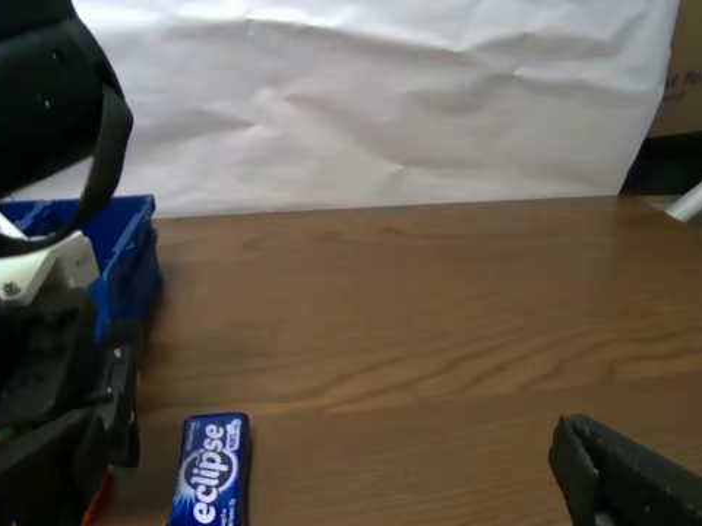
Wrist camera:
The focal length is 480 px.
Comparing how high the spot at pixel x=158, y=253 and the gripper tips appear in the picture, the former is higher.
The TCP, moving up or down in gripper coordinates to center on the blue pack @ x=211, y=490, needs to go 14.8 centimeters down.
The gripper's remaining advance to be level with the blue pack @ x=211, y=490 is 9.1 centimeters.
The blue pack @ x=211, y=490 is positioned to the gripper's left.
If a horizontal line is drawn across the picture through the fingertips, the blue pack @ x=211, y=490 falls below it.
